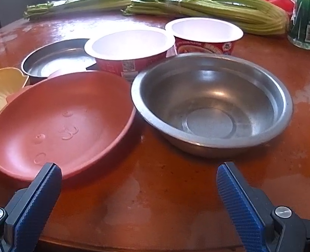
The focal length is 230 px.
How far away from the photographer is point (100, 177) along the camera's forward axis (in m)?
0.183

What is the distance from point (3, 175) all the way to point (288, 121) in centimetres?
24.9

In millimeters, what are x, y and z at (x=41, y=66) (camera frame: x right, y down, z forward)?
(-184, -94, 335)

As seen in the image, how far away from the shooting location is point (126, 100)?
0.709 ft

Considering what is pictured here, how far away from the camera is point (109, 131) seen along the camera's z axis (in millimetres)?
210

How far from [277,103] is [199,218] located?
0.124 meters

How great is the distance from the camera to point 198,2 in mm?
449

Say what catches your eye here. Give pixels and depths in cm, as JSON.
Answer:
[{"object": "pink plate", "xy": [59, 126], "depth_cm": 22.2}, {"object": "steel bowl", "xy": [211, 103], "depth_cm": 24.6}, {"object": "green-filled plastic bottle", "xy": [305, 8], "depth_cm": 32.6}]

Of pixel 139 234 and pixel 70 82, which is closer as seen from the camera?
pixel 139 234

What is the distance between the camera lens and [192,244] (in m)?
0.139

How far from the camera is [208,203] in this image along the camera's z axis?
16.2cm

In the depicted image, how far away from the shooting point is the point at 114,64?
23.6 centimetres

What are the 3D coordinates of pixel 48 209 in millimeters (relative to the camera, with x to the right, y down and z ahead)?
(-47, 39, 93)

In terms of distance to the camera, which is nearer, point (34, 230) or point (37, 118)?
point (34, 230)

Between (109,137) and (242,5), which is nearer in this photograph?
(109,137)

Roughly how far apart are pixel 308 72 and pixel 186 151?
0.271 meters

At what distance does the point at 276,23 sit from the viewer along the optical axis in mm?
378

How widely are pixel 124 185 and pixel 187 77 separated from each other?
0.136m
